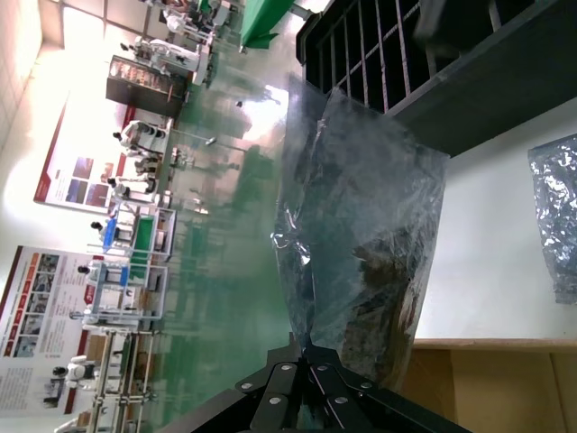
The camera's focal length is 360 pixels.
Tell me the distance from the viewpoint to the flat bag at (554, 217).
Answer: About 355 mm.
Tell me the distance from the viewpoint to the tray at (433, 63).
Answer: About 428 mm.
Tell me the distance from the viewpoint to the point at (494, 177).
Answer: About 453 mm.
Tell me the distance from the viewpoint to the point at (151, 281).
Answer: About 6293 mm.
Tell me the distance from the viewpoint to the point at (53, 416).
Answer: About 5982 mm.
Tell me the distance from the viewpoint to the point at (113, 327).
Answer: About 5941 mm.
